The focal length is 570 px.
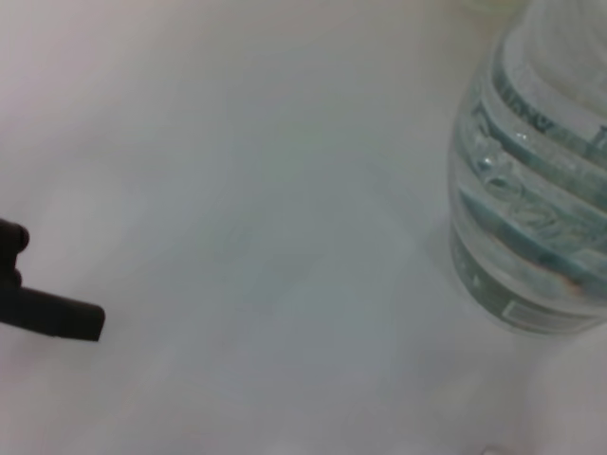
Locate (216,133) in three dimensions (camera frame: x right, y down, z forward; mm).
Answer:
(-40, -42, 249)

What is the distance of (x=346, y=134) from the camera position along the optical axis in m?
0.236

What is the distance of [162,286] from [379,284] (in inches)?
3.51

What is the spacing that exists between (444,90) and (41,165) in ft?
0.598

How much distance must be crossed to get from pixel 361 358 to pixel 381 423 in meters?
0.023

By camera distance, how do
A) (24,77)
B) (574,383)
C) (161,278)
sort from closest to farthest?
(574,383) → (161,278) → (24,77)

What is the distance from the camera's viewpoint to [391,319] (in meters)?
0.212

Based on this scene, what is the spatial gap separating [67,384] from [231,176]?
0.353 feet

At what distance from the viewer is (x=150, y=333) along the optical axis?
0.763 ft

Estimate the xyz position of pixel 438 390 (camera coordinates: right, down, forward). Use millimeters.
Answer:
(45, 57, 203)

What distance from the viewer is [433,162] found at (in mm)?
225

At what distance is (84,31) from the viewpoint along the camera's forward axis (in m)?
0.280

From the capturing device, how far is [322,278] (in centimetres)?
22.2

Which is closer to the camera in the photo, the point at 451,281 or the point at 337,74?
the point at 451,281

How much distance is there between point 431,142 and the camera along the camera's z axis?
0.744ft

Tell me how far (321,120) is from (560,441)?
0.483ft

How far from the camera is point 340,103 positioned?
24.0 cm

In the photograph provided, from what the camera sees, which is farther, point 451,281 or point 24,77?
point 24,77

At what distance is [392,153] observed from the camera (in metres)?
0.229

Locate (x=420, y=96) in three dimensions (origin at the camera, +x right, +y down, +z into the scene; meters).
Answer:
(0.045, -0.054, 0.233)

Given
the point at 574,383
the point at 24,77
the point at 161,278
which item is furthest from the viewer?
the point at 24,77

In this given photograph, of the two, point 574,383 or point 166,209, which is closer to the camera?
point 574,383

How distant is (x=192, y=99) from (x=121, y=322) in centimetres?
10.2
